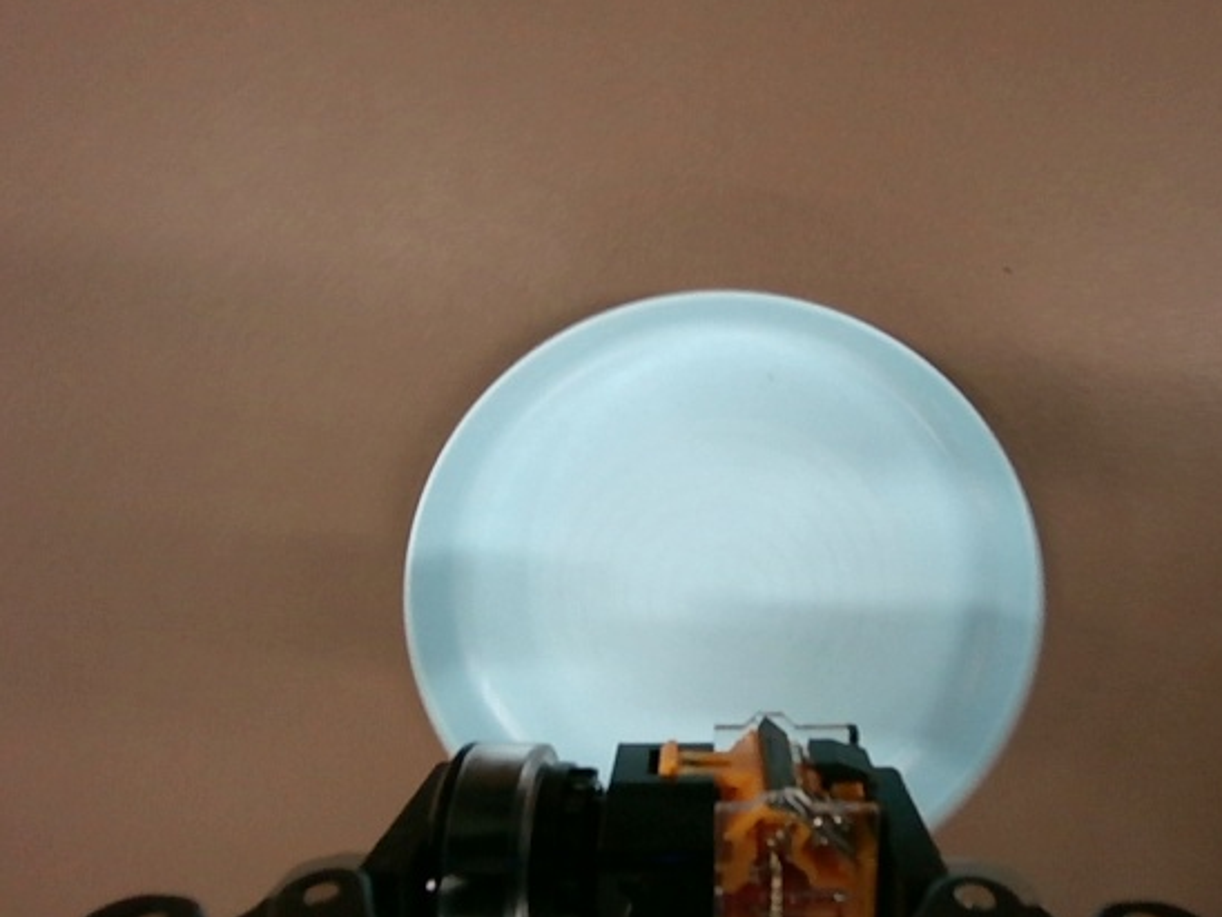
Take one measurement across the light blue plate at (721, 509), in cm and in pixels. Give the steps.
True size ~ 18.1 cm
Edge pixels: (424, 493), (1039, 587)
Size in the image = sqrt((1039 - 424)**2 + (587 - 493)**2) = 622 px
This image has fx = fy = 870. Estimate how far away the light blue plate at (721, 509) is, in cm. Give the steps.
Distance from the camera = focal length * true size / size in the image = 870 * 18.1 / 622 = 25.3 cm
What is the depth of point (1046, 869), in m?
0.291
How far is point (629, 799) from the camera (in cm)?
12.5
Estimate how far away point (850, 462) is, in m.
0.257
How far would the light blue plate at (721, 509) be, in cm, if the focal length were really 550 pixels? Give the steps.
Distance from the camera = focal length * true size / size in the image = 550 * 18.1 / 622 = 16.0 cm
